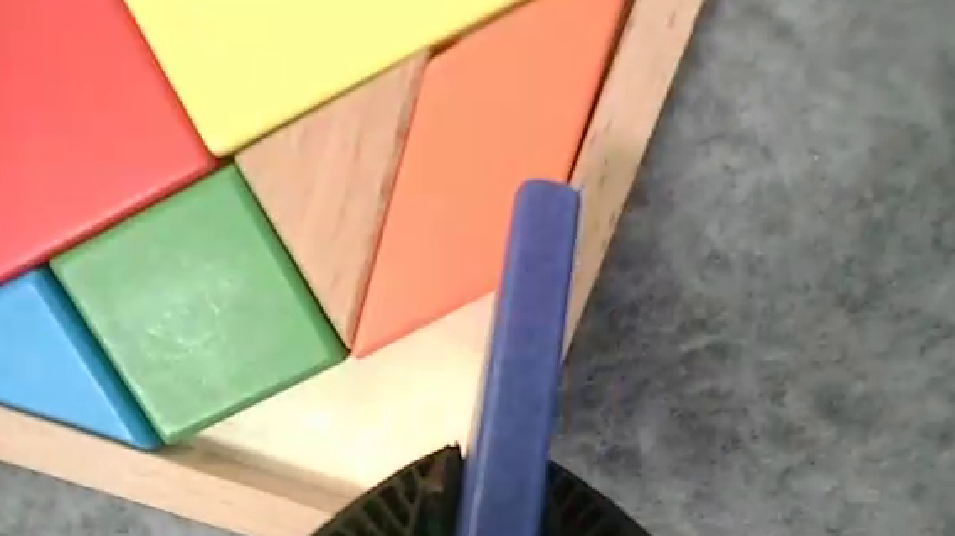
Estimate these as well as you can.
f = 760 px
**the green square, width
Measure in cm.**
3.6 cm.

